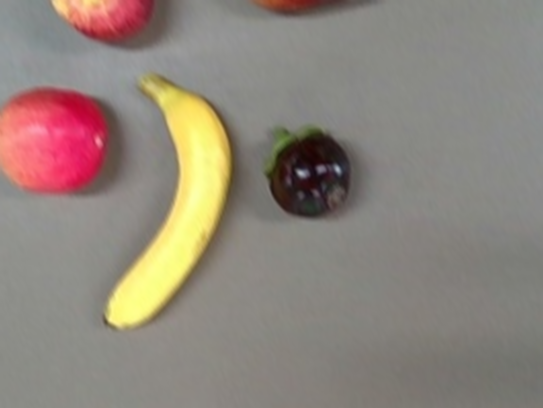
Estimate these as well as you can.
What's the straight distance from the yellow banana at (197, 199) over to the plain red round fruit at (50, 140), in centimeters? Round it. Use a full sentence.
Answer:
From the yellow banana at (197, 199) to the plain red round fruit at (50, 140) it is 11 cm.
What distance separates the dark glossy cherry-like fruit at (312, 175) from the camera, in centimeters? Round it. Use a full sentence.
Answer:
The image puts the dark glossy cherry-like fruit at (312, 175) at a depth of 56 cm.
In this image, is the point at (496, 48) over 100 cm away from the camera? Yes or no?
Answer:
no
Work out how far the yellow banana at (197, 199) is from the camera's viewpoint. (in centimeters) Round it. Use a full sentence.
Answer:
The camera is separated from the yellow banana at (197, 199) by 58 cm.
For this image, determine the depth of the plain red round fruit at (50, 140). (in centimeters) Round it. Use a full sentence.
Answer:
Relative to the camera, the plain red round fruit at (50, 140) sits at a depth of 55 cm.
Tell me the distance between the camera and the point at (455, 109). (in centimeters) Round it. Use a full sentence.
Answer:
The z-distance from the camera to the point at (455, 109) is 60 cm.
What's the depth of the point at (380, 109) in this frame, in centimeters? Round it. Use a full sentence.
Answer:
From where the picture was taken, the point at (380, 109) is about 61 cm away.
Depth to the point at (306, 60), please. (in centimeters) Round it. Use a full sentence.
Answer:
The camera sees the point at (306, 60) at a depth of 61 cm.
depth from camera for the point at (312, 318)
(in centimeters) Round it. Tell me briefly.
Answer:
The depth of the point at (312, 318) is 62 cm.
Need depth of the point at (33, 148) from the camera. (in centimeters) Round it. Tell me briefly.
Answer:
The point at (33, 148) is at a depth of 55 cm.
